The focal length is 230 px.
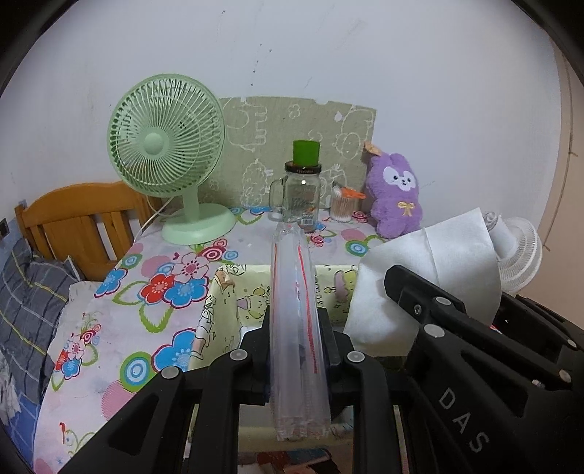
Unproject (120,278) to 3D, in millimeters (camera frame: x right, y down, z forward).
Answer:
(-310, 42, 313)

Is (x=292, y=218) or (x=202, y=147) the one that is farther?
(x=292, y=218)

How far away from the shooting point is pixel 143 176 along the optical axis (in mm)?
289

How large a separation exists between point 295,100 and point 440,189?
19.47 inches

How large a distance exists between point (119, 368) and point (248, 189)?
0.485 m

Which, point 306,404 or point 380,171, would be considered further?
point 380,171

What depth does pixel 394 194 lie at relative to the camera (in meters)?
0.451

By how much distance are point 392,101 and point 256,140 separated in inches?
14.21

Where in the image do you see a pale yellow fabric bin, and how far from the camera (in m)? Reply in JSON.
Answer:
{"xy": [226, 292], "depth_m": 0.204}

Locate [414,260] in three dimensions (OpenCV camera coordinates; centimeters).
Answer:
(6.6, 0.3, 11.0)

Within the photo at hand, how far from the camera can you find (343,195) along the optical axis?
471 millimetres

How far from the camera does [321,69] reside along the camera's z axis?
1.255 feet

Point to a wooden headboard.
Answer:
(73, 219)

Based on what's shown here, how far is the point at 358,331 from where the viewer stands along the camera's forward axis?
13.0cm

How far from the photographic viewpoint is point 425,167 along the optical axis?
1.733ft

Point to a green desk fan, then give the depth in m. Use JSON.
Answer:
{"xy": [168, 153], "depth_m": 0.274}

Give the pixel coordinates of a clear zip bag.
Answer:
(296,328)

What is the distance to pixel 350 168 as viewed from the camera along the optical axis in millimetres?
531

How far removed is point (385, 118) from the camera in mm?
454

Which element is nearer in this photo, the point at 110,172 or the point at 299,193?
the point at 299,193

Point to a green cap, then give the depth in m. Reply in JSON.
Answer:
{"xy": [306, 153], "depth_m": 0.384}

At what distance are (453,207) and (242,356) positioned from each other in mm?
786
